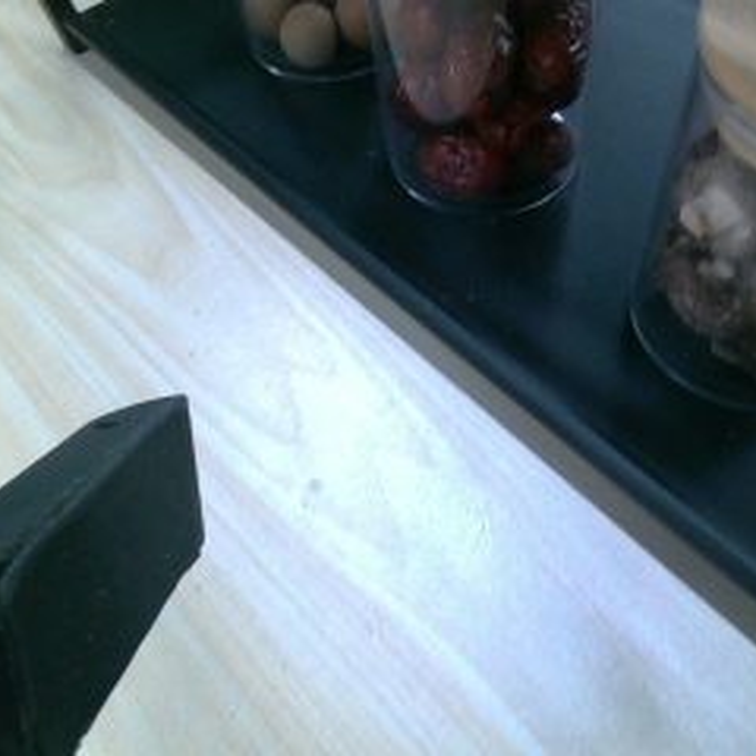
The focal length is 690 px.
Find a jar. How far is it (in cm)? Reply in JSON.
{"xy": [480, 58], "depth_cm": 17.7}
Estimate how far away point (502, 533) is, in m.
0.172
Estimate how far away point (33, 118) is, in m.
0.264
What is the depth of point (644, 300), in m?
0.181
